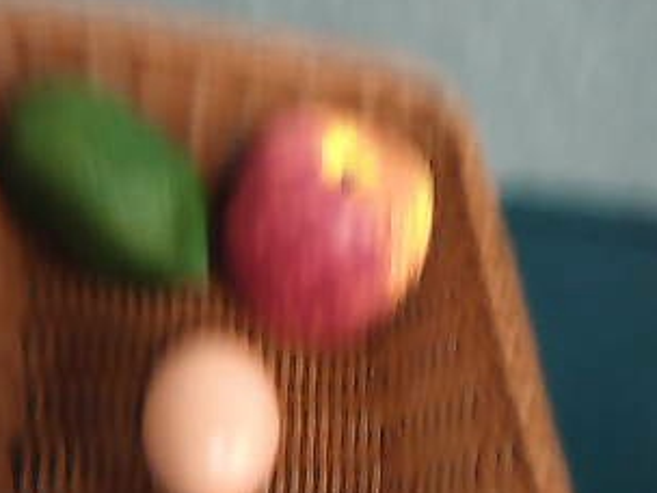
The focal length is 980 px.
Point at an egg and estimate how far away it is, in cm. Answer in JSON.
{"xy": [212, 414], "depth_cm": 29.2}
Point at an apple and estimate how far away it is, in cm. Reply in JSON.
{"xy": [331, 197], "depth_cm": 30.6}
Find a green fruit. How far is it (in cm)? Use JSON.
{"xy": [91, 176], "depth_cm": 30.6}
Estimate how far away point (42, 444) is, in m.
0.31
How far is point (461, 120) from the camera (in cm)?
36.8
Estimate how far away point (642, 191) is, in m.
0.48
